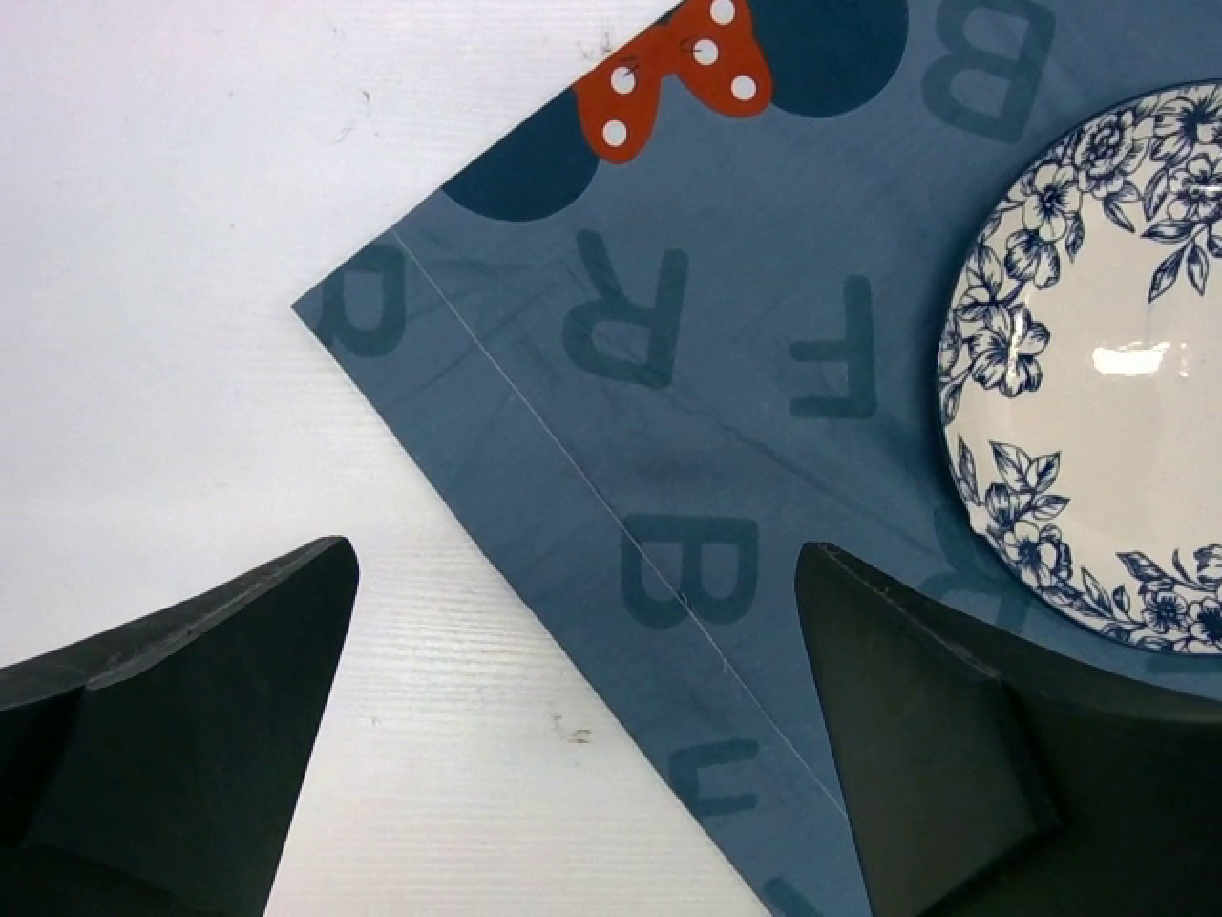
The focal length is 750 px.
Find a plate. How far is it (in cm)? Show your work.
Location: (1079, 367)
Opposite edges: (1079, 127), (1079, 623)
Size in pixels = 623 − 127 = 496 px
True size ≈ 18.6 cm
Depth = focal length × true size ÷ size in pixels = 750 × 18.6 ÷ 496 = 28.1 cm
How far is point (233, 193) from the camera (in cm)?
29.1
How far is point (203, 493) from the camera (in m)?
0.297
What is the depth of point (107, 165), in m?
0.290
